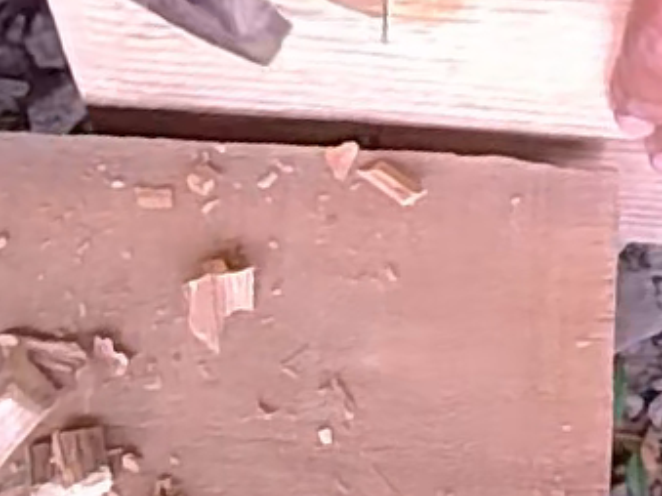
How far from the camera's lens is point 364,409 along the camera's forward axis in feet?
0.891

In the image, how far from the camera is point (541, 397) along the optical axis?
272 mm

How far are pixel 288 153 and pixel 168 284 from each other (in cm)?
4.7

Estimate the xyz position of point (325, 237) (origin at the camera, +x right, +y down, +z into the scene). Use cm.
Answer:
(-0.2, -0.2, 29.3)

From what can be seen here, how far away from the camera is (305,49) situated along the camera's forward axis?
292 millimetres

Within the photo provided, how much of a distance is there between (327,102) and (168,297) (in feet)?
0.228

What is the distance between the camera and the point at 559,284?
287mm

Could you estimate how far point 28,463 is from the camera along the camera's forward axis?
0.266 meters

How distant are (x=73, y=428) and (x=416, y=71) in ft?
0.406

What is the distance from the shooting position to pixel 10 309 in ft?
0.938

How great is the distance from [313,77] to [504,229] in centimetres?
6.3

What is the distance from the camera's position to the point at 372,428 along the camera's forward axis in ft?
0.883

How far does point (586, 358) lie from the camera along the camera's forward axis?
27.6cm

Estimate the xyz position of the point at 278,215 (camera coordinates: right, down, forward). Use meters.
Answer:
(-0.014, -0.008, 0.297)

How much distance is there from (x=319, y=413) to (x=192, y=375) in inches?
1.29

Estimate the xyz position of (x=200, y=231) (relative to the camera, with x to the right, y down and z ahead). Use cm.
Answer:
(-3.4, -0.4, 29.5)

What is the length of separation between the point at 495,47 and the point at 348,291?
0.226ft

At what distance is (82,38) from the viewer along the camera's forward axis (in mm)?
300
